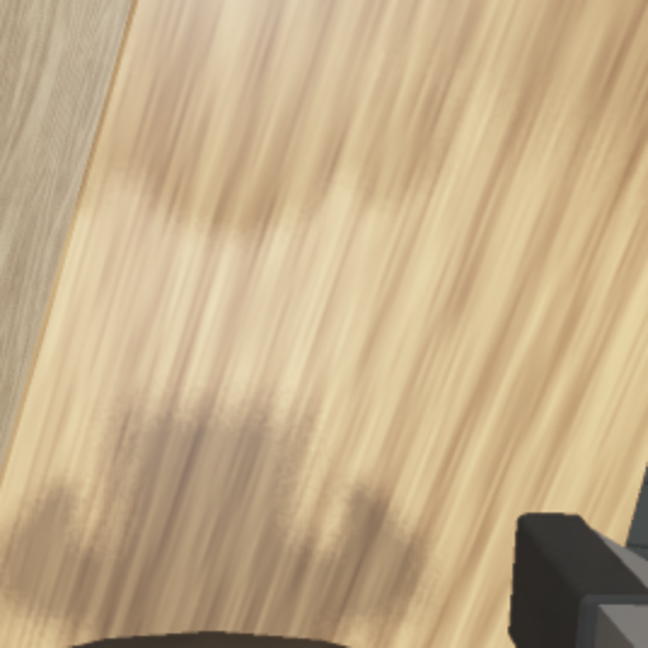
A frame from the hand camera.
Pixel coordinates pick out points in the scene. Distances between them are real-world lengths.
1. Distance between the spot at (571, 337) and the spot at (605, 494) please
Roughly is fine.
2 inches
2. Now find how far the spot at (85, 252) is from the spot at (508, 250).
1) 10 inches
2) 2 inches
3) 1 inch
4) 5 inches
4
3. Is the spot at (508, 250) in excess of 5 inches from the lens?
1) No
2) Yes
2
4. Estimate how far the spot at (511, 235) lies from the spot at (107, 158) in the physical scene.
1) 13 inches
2) 20 inches
3) 5 inches
4) 8 inches
3
5. Need depth of the spot at (605, 494) from the camera.
1) 7 inches
2) 11 inches
3) 16 inches
2
6. I'd like the distance from the camera to the spot at (107, 158).
1) 9 inches
2) 13 inches
1
